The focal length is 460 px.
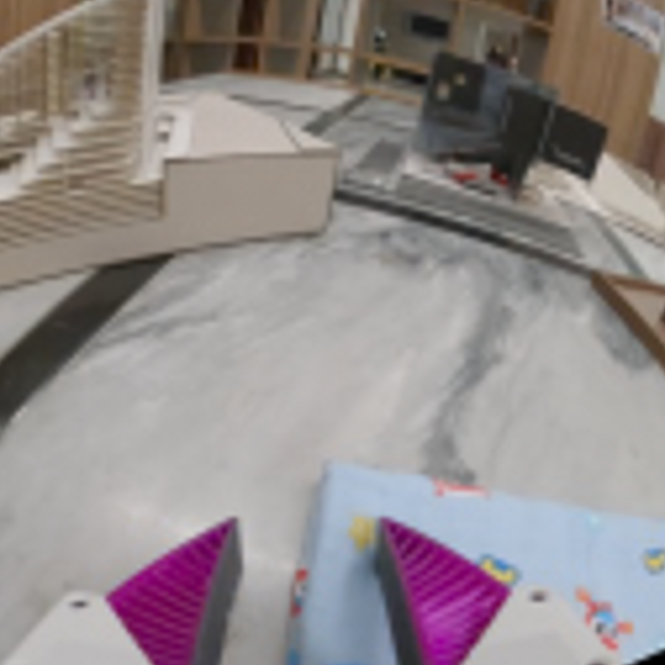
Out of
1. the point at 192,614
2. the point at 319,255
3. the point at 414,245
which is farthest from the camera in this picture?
the point at 414,245

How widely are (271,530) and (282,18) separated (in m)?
3.115

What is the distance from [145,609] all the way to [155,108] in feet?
1.150

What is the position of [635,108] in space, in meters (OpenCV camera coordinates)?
(1.799, -1.310, 1.990)

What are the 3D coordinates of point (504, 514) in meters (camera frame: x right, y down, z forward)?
(0.087, 0.089, 0.207)

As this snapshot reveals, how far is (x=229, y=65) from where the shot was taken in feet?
10.112

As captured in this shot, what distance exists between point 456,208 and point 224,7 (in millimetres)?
3104

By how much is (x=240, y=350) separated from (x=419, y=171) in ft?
1.724

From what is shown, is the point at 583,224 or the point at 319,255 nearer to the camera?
the point at 319,255

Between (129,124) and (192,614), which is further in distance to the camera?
(129,124)

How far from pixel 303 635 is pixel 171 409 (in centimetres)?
15.0

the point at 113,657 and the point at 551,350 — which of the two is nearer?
the point at 113,657

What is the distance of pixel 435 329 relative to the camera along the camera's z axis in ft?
1.183

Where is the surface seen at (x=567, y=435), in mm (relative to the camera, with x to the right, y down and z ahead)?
(166, 70, 288)

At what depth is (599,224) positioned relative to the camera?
764 mm

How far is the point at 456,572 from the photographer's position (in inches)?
4.51

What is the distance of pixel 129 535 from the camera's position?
18.1cm

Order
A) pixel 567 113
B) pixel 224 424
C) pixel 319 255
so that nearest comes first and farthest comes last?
pixel 224 424 < pixel 319 255 < pixel 567 113

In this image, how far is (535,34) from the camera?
2.240 m

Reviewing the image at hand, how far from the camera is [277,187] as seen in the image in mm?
401

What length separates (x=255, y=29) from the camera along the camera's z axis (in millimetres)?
3027

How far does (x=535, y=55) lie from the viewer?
2.352 m

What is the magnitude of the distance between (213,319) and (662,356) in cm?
44.1
